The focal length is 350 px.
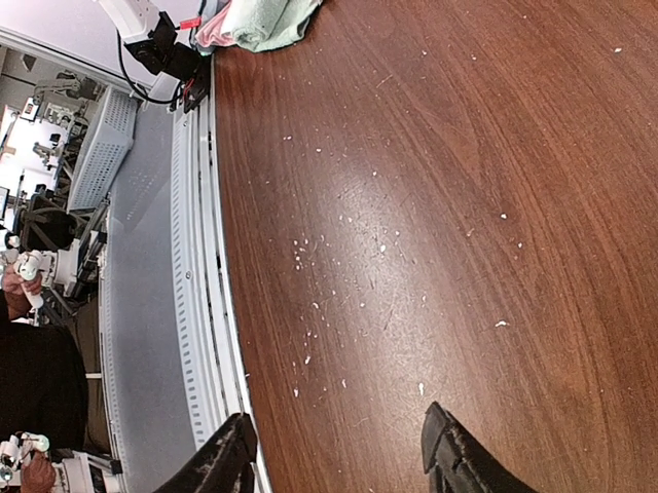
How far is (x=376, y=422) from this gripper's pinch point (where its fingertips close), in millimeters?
159

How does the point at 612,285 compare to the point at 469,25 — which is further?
the point at 469,25

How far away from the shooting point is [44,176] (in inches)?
98.18

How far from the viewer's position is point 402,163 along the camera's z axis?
25.7 centimetres

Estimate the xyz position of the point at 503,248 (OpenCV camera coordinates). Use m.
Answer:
(0.105, 0.002, 0.199)

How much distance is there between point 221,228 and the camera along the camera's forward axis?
0.399 metres

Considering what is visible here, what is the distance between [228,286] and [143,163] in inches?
17.72

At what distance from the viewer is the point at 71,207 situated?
2.549 ft

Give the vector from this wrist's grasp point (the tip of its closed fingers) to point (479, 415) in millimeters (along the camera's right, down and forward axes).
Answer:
(89, 52, 94)

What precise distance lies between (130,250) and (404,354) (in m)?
0.585

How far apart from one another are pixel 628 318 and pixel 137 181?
2.596 feet

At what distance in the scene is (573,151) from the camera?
17.7cm

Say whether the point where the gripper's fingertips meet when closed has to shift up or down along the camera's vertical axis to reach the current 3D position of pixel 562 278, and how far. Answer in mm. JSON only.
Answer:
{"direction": "up", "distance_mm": 35}

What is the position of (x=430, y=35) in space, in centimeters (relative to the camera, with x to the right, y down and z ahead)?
(8.4, -18.3, 25.9)

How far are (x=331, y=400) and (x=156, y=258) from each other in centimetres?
38.4

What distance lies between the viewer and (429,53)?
10.14 inches

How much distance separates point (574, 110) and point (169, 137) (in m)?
0.618

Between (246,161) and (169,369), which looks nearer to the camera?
(246,161)

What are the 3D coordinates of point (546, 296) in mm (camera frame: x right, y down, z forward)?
(124, 30, 176)

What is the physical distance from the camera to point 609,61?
0.162 metres

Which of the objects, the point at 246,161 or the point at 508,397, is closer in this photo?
the point at 508,397

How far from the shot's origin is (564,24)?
0.183 metres

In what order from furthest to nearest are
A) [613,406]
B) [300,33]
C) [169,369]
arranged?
1. [169,369]
2. [300,33]
3. [613,406]

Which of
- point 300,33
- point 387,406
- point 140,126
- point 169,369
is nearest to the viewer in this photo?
point 387,406

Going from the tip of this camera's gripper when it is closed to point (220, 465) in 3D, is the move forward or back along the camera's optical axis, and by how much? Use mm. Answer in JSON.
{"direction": "back", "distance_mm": 26}

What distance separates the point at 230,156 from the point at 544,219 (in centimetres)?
36.1

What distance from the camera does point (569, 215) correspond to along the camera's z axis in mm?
175
